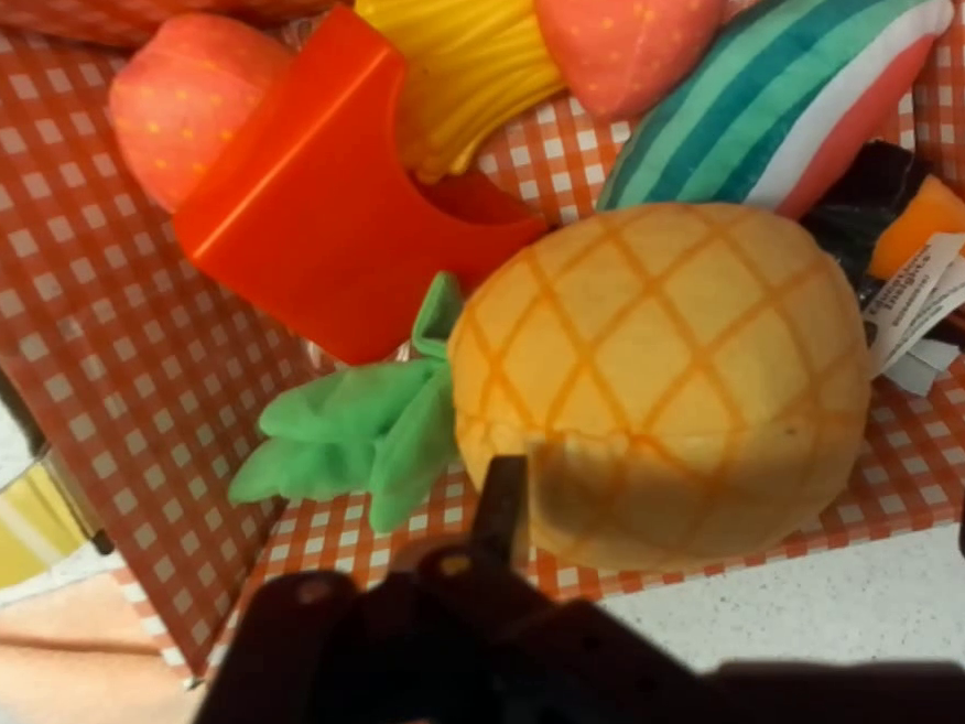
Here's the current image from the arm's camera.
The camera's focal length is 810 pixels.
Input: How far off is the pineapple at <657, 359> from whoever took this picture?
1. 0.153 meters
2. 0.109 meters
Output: 1
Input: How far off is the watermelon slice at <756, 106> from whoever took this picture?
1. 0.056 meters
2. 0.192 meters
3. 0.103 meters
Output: 2
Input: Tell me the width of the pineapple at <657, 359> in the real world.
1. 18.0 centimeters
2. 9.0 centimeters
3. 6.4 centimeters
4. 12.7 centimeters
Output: 2
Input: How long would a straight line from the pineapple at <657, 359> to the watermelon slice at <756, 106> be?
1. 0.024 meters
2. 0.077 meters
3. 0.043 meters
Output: 2
